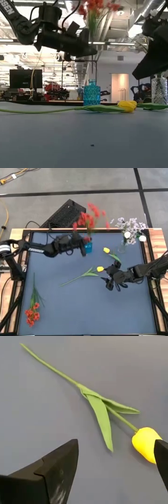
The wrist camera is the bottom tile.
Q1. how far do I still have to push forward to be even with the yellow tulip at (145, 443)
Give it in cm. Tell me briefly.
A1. 6.5 cm along the approach axis.

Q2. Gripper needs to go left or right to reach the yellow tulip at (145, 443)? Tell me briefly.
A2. Hmm, right.

